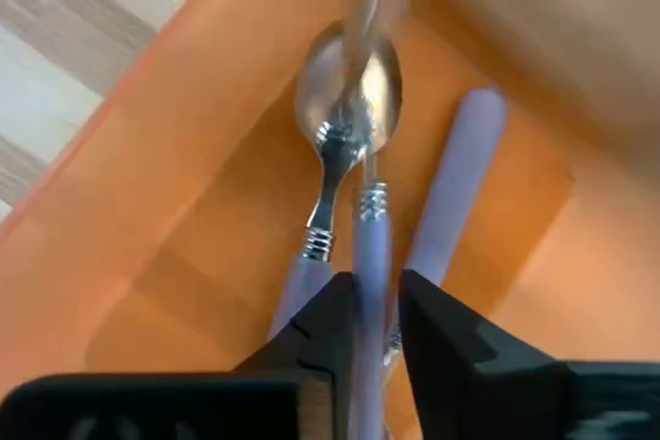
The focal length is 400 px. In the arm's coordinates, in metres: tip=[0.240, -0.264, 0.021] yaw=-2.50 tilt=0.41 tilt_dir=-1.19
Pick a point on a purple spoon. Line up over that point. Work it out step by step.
Purple spoon: at (368, 232)
Spot straight below the gripper: (375, 285)
Error right in the image ≈ -0.001 m
Error up in the image ≈ 0.016 m
Image right, in the arm's axes = (cos(yaw), sin(yaw)) = (cos(-2.50), sin(-2.50)) = (-0.801, -0.598)
Image up, in the arm's axes = (-sin(yaw), cos(yaw)) = (0.598, -0.801)
Move = error right × image right + error up × image up = -0.001 × (-0.801, -0.598) + 0.016 × (0.598, -0.801) = (0.010, -0.012) m
Target = tip + move = (0.240, -0.264) + (0.010, -0.012) = (0.250, -0.276) m
Distance to move = √(0.010² + (-0.012)²) = 0.016 m
Already lined up (within 0.02 m)? 0.016 < 0.02, so yes
